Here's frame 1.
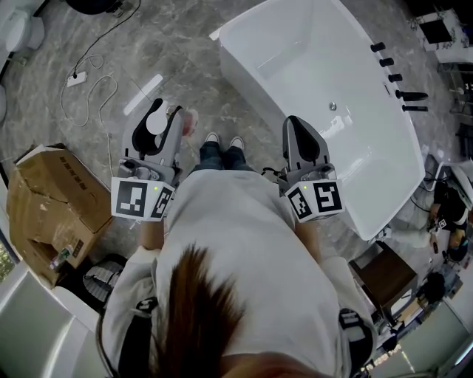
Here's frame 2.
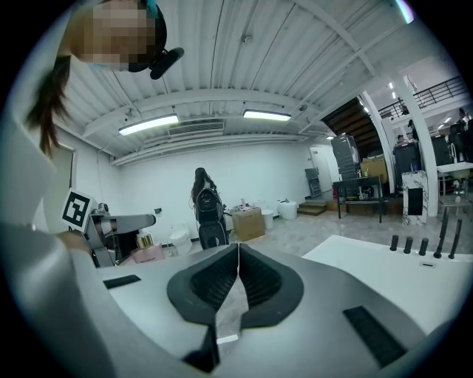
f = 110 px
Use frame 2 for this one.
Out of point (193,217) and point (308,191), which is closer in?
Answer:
point (193,217)
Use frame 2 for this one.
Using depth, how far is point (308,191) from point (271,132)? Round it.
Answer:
2.6 meters
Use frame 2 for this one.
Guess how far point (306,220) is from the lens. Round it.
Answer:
2.6 meters
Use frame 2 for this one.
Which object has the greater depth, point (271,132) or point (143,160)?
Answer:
point (271,132)
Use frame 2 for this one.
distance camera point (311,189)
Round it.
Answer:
3.6 meters
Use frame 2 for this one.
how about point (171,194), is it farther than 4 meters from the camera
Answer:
no
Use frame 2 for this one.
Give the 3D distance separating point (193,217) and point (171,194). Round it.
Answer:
0.9 meters
